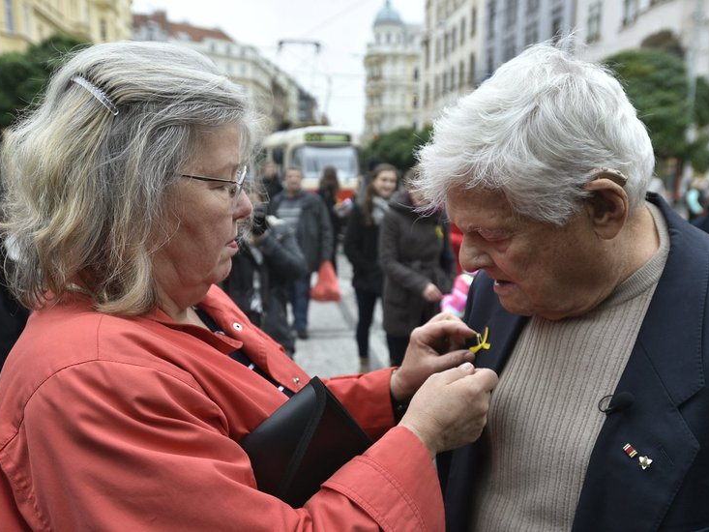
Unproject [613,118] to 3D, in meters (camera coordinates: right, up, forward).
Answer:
(0.51, 0.29, 1.10)

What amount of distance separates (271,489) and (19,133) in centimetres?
92

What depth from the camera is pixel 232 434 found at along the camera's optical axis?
1.10 m

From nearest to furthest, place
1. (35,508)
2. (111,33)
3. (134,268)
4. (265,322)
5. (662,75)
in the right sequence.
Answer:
(35,508) < (134,268) < (265,322) < (662,75) < (111,33)

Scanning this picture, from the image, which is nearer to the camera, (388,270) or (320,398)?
(320,398)

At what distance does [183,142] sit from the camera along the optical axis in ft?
3.59

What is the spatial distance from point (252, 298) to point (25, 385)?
2584mm

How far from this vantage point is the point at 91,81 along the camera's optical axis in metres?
1.07

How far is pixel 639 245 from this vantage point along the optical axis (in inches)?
49.2

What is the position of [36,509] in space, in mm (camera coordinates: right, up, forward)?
(-521, -399, 906)

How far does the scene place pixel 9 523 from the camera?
36.4 inches

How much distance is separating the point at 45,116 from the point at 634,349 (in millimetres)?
1303

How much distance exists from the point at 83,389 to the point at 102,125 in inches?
19.7

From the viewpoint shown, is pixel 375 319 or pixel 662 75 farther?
pixel 662 75

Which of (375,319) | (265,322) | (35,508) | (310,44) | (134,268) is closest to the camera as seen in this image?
(35,508)

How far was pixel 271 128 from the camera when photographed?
1479 millimetres

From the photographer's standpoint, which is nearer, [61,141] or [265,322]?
[61,141]

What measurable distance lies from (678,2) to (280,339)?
76.0 feet

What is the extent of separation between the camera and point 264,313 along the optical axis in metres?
3.75

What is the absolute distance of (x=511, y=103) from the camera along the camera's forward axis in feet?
3.63

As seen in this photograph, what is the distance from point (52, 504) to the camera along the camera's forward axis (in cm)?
86

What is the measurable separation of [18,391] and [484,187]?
93 centimetres

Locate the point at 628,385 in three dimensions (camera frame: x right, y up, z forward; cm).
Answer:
(56, -24, 114)
